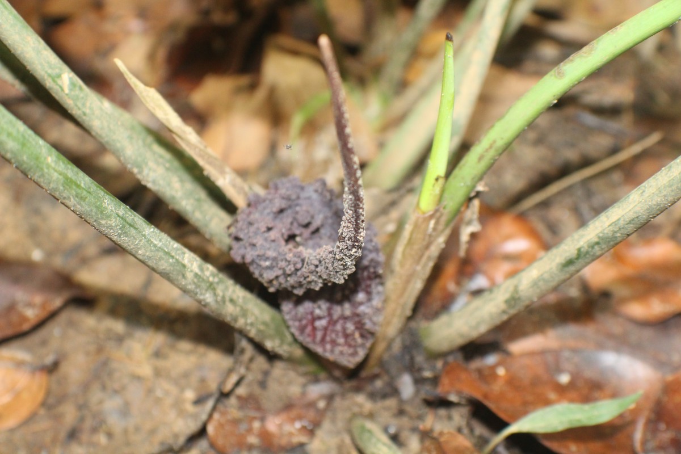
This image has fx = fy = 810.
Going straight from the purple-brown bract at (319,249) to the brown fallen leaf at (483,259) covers 0.090 m.
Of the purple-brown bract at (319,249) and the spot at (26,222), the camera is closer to the purple-brown bract at (319,249).
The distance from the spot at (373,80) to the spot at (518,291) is 0.147 m.
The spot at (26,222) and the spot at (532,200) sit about 0.176 m from each other.
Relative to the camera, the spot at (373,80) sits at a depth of 0.325 m.
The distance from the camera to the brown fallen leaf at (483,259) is 0.257 m.
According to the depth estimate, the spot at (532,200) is 0.288 m from the camera.
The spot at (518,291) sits 0.202 m from the camera.
